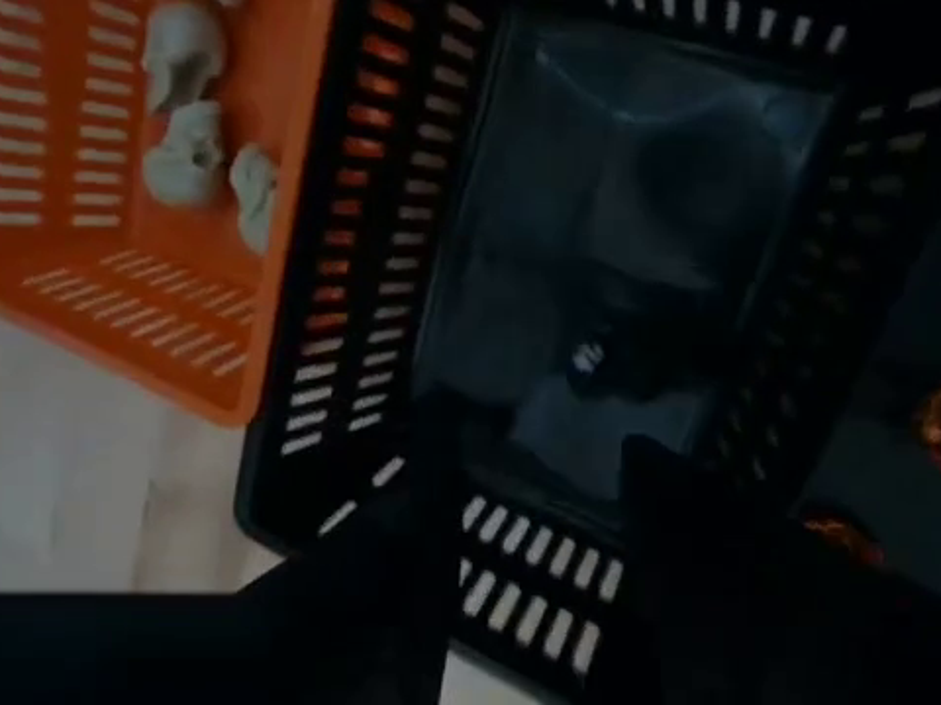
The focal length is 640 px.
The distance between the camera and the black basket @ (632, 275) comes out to 164 mm.
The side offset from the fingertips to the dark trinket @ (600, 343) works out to 22 mm to the right.
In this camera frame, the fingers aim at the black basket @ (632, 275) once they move up.
